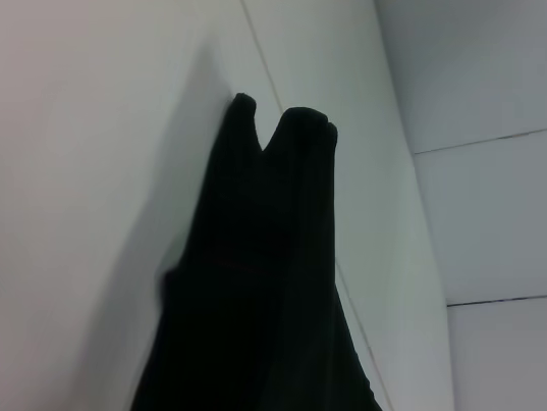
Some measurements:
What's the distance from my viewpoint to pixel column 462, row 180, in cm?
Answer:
111 centimetres from the camera.
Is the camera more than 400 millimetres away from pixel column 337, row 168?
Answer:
yes
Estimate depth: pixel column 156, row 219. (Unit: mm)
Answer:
Looks like 234 millimetres.
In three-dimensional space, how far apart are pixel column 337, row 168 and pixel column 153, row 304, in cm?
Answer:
Around 34 centimetres.
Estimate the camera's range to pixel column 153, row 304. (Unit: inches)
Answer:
Approximately 9 inches.
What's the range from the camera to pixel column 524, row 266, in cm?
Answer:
Somewhere near 122 centimetres.
